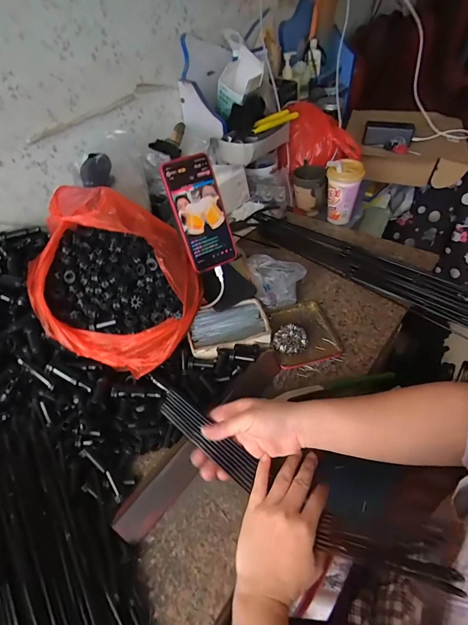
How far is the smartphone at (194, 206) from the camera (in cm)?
49.0
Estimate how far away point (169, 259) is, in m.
0.413
